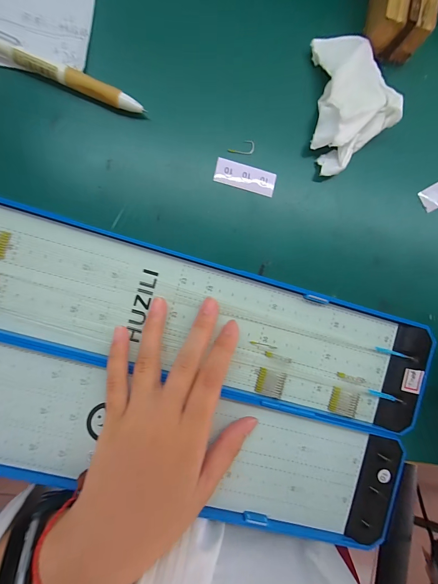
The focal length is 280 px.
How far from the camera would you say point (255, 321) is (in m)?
0.21

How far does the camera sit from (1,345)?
19.1 cm

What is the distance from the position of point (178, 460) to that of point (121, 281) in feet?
0.40

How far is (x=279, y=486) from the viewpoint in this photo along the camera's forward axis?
21.4cm

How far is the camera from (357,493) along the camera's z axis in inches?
8.63

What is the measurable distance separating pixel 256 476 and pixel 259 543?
2.64 inches

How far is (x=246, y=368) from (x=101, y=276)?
126 mm

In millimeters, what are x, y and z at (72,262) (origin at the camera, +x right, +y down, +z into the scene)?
(-103, -20, 196)

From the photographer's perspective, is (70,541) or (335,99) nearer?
(70,541)

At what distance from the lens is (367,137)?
0.695ft

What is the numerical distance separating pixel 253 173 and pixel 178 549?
262 mm

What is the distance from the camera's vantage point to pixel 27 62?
0.610 ft

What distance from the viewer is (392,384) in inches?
8.68

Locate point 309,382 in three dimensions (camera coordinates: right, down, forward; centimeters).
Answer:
(7.0, 7.0, 21.7)

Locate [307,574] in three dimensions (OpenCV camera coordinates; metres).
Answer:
(0.068, 0.217, 0.216)

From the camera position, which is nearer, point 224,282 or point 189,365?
point 189,365

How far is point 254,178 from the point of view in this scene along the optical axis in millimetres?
214

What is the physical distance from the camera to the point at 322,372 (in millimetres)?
218

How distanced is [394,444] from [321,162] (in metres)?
0.23

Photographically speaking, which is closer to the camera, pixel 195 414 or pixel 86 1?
pixel 195 414

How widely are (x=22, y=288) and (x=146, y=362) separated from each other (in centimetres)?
10.1
